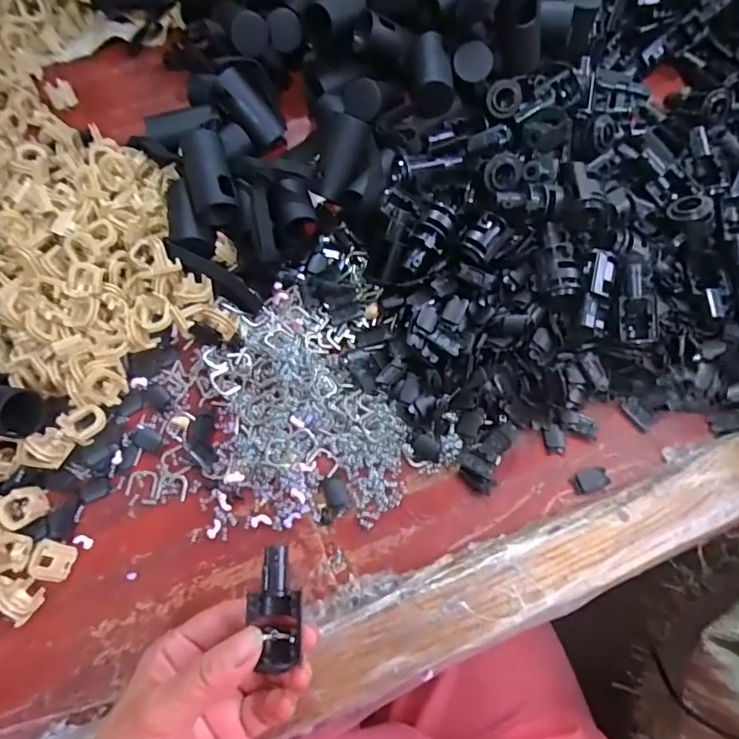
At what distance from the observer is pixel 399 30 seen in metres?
0.399

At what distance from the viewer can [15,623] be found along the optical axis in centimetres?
29.4

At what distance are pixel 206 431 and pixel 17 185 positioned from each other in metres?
0.243

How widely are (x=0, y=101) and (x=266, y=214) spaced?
0.291 m

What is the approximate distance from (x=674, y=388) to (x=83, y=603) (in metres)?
0.399

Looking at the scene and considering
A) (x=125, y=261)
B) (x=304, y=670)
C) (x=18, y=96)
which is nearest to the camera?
(x=304, y=670)

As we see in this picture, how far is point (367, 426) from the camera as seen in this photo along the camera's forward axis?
334 millimetres

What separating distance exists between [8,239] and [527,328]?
0.365m

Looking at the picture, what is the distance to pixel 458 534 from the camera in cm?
31.6

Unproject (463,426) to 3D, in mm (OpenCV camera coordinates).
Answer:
(62, 37, 334)

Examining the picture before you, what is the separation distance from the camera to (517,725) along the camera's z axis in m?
0.351

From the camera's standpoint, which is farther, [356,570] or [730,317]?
[730,317]

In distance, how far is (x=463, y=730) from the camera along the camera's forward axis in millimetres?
364

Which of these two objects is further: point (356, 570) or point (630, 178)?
point (630, 178)

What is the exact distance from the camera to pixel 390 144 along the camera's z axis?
1.312 feet

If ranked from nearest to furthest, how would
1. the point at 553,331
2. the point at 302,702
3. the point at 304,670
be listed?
the point at 304,670
the point at 302,702
the point at 553,331

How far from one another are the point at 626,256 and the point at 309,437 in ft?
0.797

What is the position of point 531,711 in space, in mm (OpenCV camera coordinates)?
(114, 240, 356)

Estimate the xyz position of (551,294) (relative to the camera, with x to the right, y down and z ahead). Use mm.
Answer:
(118, -49, 328)

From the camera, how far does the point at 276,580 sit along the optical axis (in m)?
0.237

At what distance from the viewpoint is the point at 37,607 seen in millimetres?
301

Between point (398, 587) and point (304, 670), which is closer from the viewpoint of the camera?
point (304, 670)

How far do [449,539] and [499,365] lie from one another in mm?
117
